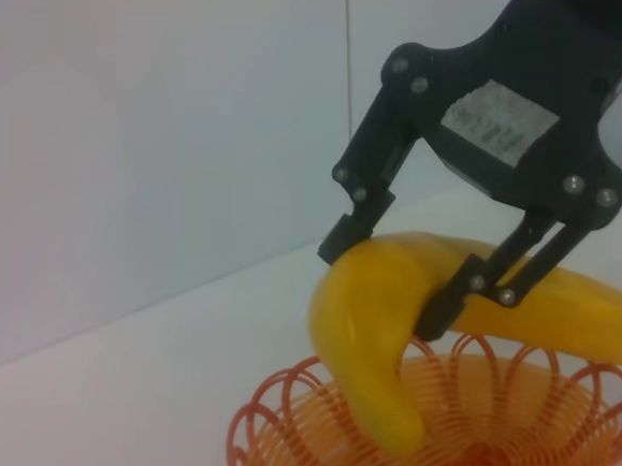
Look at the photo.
(1) The point at (217, 278) vs the point at (103, 185), which is nearer the lens?
Solution: point at (103, 185)
(2) Which one is less deep in the scene, the point at (274, 347) or the point at (301, 396)?
Solution: point at (301, 396)
(3) Tell me how far into the scene the point at (84, 79) sits, measured from the camera. Give it in centimetres. Digits only.
Solution: 41.5
(4) distance camera the point at (203, 98)
Give it in centimetres. Digits only.
Solution: 48.7
(5) the camera and the point at (233, 191) more than 30 centimetres apart?
Solution: Yes.
(6) How far does the point at (301, 396) sit from the point at (217, 278), in centimetres? Digits only.
Solution: 25.9
